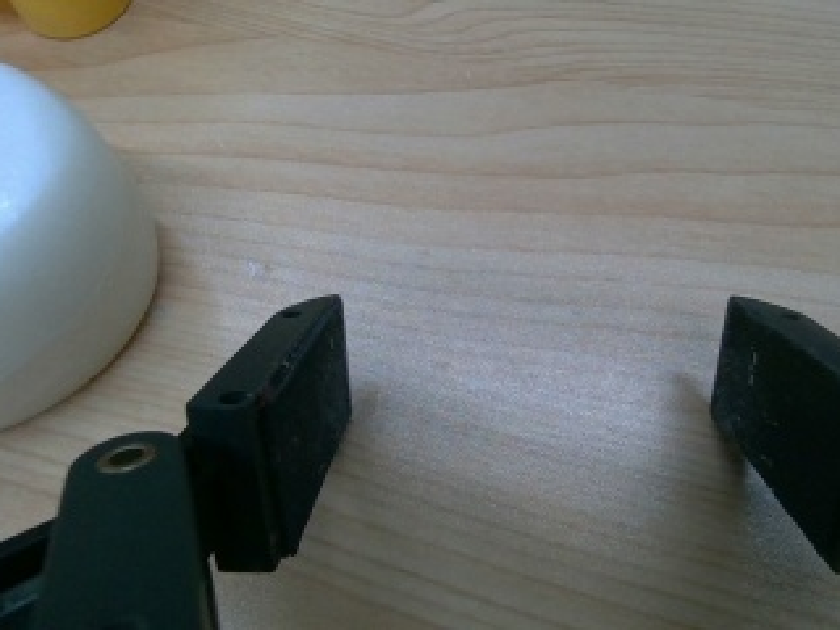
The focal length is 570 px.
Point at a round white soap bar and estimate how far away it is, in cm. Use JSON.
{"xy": [43, 237], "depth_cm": 8.6}
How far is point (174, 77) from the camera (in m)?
0.15
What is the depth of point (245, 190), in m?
0.13
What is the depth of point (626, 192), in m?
0.13
